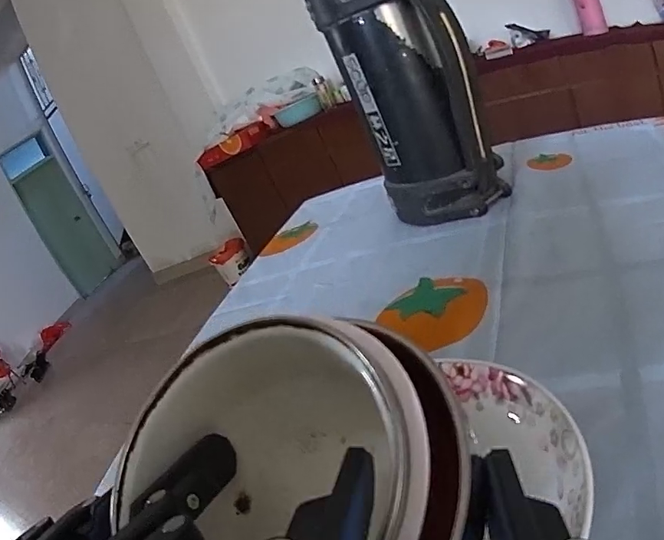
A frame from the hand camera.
How far is the surface at (544,14) from where the picture was taken? Use cm. No need to be exact. Answer in JSON.
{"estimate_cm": 192}

Looking at this photo, would you say the surface at (617,305) is nearer to the camera than the floral bowl? Answer in JSON.
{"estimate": false}

